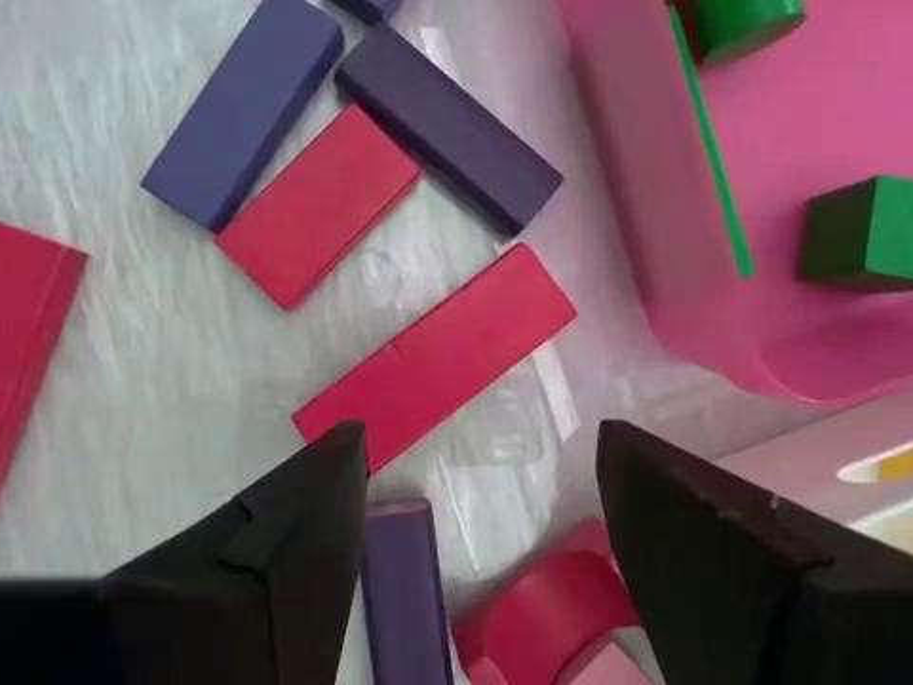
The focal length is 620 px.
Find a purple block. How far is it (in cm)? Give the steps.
Pixel: (250, 103)
Opposite edges: (208, 84), (284, 134)
Size in the image = √((284 − 208)² + (134 − 84)²) = 91 px
True size ≈ 2.6 cm
Depth = focal length × true size ÷ size in the image = 620 × 2.6 ÷ 91 = 17.7 cm
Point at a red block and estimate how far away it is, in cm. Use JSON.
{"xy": [10, 292], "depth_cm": 18.0}
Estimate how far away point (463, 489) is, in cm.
20.5
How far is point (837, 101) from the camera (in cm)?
21.5
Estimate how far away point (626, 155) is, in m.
0.19
